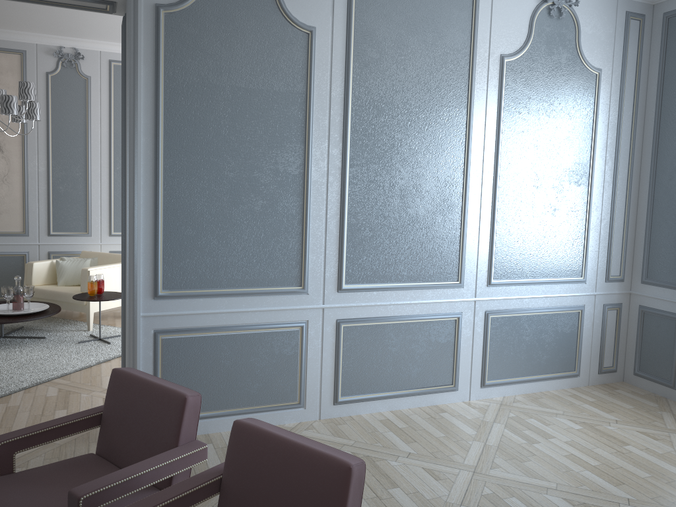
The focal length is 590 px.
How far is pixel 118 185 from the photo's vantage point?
6236 millimetres

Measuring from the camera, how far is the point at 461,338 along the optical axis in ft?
12.1

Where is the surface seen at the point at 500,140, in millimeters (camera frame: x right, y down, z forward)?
(1007, -636, 3636)

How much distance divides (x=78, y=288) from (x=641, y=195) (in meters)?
4.80

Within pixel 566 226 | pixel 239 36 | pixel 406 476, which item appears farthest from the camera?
pixel 566 226

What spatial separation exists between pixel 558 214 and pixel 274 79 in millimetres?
2083

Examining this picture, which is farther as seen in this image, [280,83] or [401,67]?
[401,67]

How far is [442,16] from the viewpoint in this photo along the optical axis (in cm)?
342

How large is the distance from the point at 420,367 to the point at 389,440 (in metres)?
0.60

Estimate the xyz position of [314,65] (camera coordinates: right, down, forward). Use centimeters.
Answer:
(-13, -95, 315)

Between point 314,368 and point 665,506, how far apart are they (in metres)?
1.79

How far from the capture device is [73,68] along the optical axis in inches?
235

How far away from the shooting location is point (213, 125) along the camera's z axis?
2.98 m

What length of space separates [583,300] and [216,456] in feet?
8.72

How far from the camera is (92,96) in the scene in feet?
19.9

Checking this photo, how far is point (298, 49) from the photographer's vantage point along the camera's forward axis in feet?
10.2

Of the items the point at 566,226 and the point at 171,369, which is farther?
the point at 566,226

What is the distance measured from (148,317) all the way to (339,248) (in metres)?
1.09

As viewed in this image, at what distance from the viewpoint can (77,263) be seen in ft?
18.5

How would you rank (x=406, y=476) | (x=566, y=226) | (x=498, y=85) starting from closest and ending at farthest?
(x=406, y=476), (x=498, y=85), (x=566, y=226)

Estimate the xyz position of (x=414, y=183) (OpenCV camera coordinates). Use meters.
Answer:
(0.45, -0.35, 3.45)

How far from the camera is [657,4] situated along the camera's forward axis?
13.1 ft

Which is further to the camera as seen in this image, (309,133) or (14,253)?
(14,253)
